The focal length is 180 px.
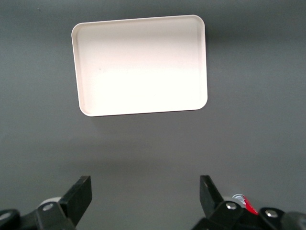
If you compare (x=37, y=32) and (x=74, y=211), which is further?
(x=37, y=32)

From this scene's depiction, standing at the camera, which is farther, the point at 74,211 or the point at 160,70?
the point at 160,70

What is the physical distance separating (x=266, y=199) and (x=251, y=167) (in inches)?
4.44

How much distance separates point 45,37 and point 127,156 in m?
0.40

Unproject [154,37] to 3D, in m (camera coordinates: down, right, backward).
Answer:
(-0.211, -0.003, -0.503)

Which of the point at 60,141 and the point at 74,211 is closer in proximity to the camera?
the point at 74,211

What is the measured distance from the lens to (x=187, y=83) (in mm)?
514

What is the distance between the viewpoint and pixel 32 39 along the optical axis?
496 millimetres

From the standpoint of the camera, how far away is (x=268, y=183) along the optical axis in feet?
1.80

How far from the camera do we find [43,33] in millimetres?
495

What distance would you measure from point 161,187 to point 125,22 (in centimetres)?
48.0

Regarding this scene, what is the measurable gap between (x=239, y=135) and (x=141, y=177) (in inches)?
12.32

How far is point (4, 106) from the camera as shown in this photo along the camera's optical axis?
0.52 metres

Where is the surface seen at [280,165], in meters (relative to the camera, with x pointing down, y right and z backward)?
(0.151, 0.374, -0.543)

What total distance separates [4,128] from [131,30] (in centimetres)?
45.8

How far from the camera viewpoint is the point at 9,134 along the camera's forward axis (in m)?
0.53

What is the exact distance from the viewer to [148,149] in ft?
1.76

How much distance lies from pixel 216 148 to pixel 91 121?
367mm

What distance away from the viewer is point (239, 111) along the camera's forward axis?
0.52 metres

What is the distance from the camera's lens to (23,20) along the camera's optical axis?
490mm

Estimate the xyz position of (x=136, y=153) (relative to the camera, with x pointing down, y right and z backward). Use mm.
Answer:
(112, -53, -538)
